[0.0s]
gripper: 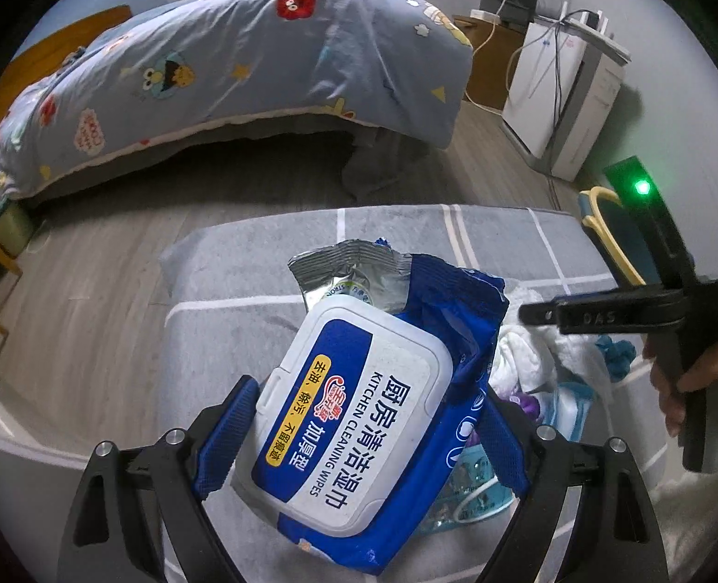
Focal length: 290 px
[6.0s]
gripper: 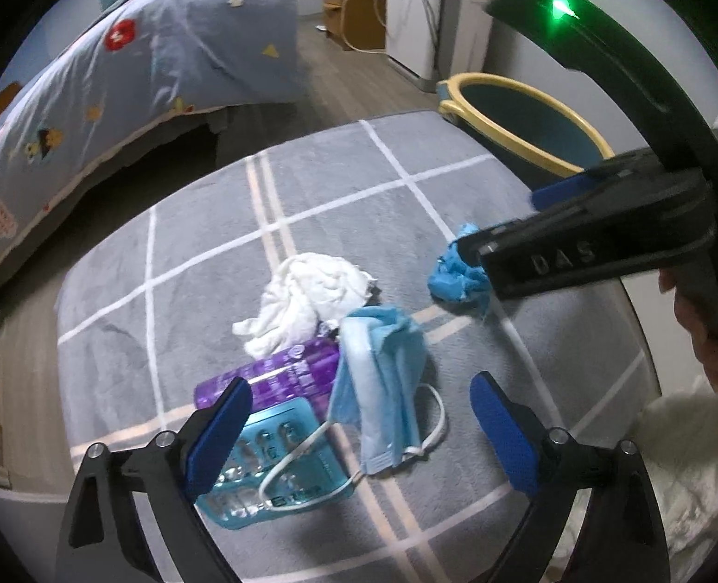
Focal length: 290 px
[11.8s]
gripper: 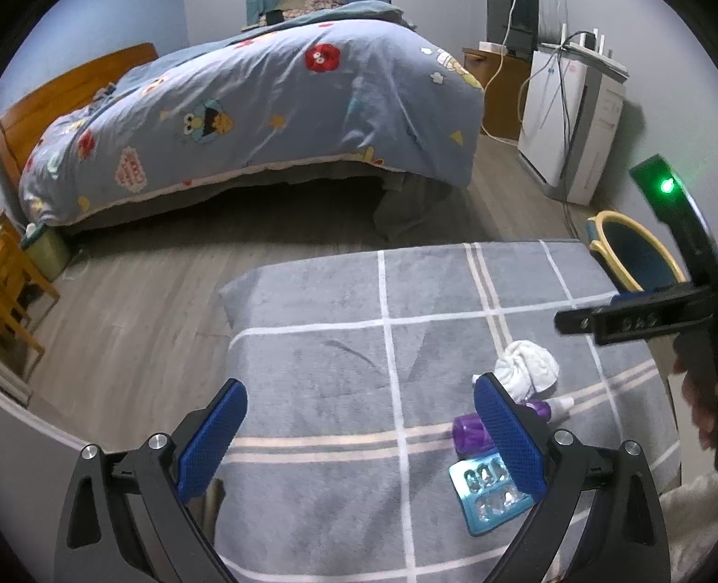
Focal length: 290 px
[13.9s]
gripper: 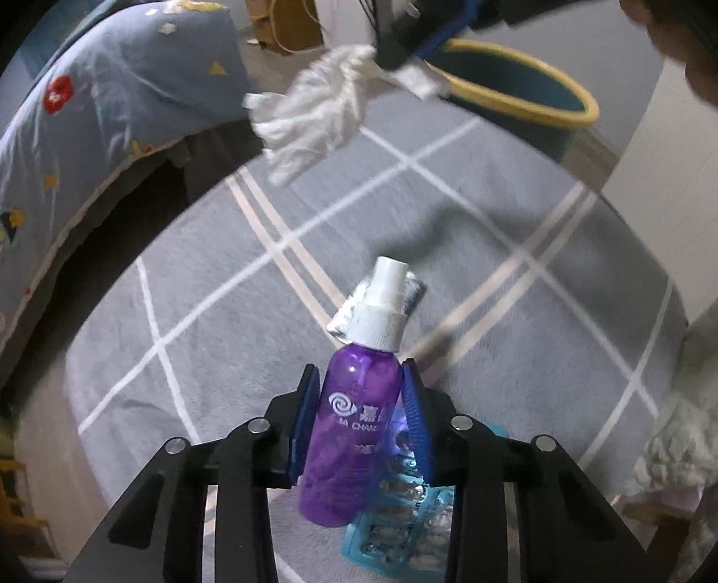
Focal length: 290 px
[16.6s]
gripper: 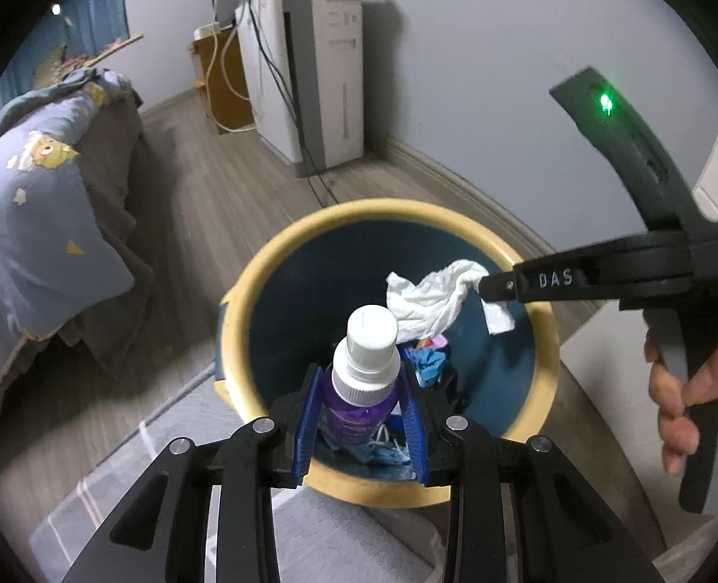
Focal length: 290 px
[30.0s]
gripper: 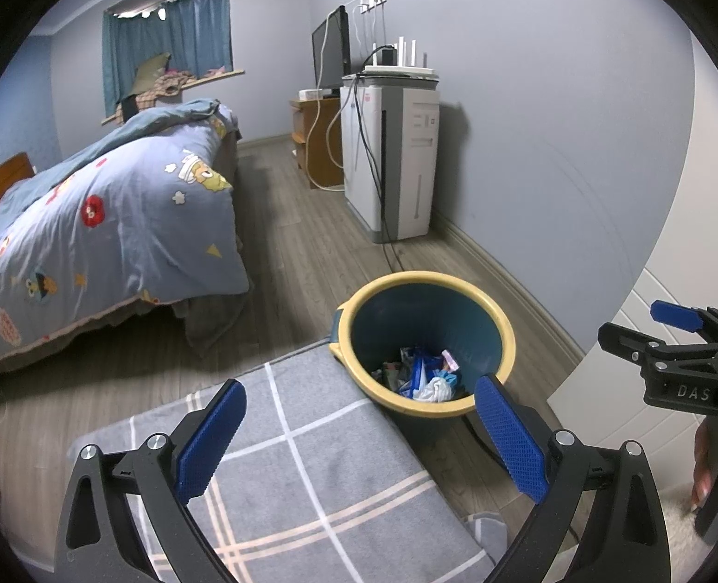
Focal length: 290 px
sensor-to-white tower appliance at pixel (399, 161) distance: 33.8 in
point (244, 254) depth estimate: 40.2 in
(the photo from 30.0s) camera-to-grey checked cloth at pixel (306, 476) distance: 10.7 in
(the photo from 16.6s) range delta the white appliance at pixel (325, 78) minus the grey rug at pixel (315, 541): 17.2 in
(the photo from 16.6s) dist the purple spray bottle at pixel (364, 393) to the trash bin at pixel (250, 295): 5.9 in
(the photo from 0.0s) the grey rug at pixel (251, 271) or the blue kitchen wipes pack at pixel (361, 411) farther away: the grey rug
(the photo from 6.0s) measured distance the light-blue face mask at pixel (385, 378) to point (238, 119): 24.1 in
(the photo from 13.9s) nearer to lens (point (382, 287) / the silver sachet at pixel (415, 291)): point (382, 287)
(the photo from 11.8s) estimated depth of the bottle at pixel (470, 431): 7.6 in
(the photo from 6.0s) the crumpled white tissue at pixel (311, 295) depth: 6.7 in
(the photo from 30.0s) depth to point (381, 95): 27.4 in
